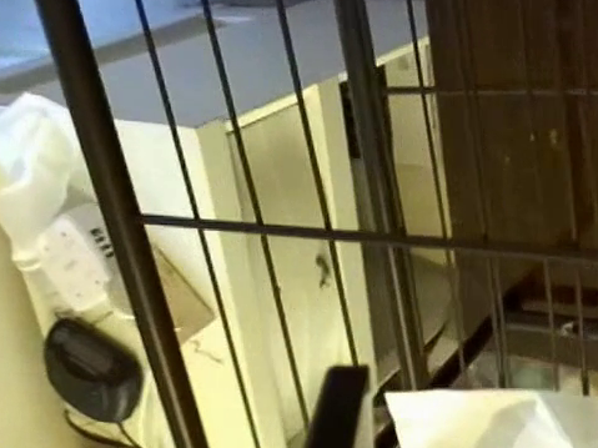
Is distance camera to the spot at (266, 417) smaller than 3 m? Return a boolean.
True
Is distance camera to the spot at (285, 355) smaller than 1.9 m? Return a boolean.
True
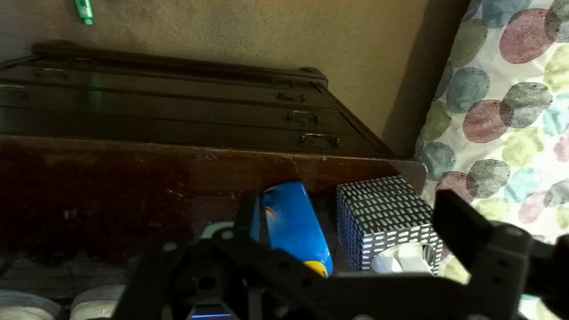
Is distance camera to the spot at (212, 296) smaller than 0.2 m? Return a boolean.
True
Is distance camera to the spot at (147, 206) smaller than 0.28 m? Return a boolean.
False
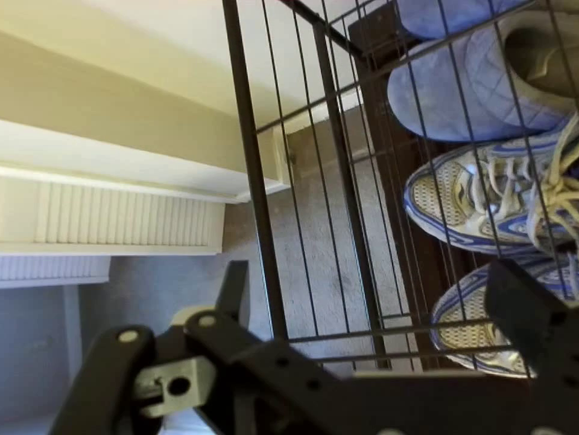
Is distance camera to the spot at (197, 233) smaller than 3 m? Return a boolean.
True
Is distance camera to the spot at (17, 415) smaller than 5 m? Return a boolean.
True
